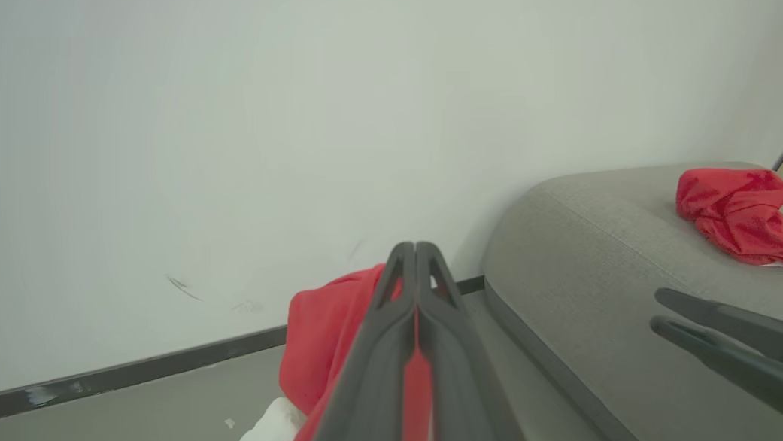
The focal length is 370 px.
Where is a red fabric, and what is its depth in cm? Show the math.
Position in the image: (731, 201)
Endpoints: (748, 170), (748, 263)
Apparent size = 263 - 170 = 93 px
Physical size ≈ 12.1 cm
Depth = focal length * physical size / apparent size = 370 * 12.1 / 93 = 48.1 cm
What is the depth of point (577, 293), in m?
0.553
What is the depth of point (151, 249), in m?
0.440
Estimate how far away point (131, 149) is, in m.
0.371
